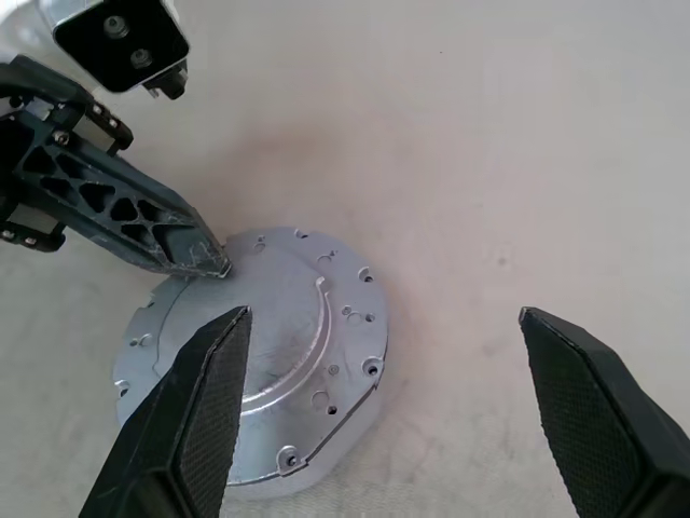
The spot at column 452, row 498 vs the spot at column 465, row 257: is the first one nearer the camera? yep
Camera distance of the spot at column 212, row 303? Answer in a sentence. The depth of the spot at column 212, row 303 is 0.141 metres.
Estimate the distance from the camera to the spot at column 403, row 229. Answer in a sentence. The spot at column 403, row 229 is at a depth of 0.190 metres.
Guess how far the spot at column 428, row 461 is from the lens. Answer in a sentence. The photo places the spot at column 428, row 461 at a depth of 0.138 metres.
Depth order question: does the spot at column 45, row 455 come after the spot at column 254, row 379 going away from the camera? yep
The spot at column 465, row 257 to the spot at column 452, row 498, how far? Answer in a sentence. Going straight from the spot at column 465, row 257 to the spot at column 452, row 498 covers 0.090 metres.
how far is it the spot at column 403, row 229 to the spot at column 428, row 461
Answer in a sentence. The estimated distance from the spot at column 428, row 461 to the spot at column 403, row 229 is 0.095 metres.
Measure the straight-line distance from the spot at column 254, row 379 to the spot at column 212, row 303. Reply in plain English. Straight-line distance, the spot at column 254, row 379 to the spot at column 212, row 303: 0.031 metres.
